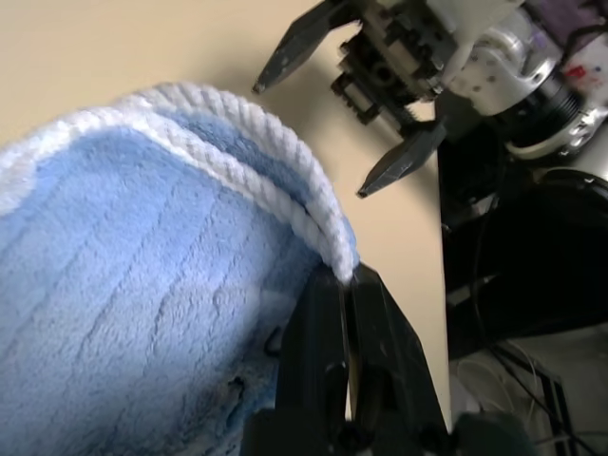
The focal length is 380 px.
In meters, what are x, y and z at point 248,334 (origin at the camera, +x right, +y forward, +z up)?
(-0.017, 0.116, -0.032)

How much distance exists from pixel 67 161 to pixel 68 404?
0.064m

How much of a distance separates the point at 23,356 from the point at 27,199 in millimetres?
39

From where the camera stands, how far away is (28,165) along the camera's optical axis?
0.313 feet

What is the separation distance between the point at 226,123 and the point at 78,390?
0.081 metres

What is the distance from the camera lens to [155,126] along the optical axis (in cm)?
10.5

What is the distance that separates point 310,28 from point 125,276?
163 millimetres

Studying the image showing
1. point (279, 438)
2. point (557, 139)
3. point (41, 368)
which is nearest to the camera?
point (279, 438)

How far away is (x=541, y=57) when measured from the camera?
0.272 meters

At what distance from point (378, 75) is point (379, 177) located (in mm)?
86

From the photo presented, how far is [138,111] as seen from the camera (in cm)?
10.5

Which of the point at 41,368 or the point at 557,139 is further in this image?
the point at 557,139

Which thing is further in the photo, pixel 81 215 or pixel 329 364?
pixel 81 215

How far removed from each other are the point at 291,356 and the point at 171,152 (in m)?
0.068

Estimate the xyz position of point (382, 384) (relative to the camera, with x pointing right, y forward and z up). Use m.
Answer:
(0.015, 0.071, -0.029)

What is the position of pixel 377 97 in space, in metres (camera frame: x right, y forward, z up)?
(0.048, 0.244, 0.087)

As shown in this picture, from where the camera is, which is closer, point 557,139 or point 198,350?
point 198,350

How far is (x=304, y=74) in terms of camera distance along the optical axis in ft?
1.070

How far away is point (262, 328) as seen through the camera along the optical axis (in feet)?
0.383

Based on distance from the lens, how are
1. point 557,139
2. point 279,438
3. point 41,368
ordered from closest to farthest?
point 279,438, point 41,368, point 557,139

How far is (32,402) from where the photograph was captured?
0.093 meters

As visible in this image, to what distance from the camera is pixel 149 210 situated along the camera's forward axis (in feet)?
0.352

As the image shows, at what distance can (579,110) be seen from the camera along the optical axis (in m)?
0.297
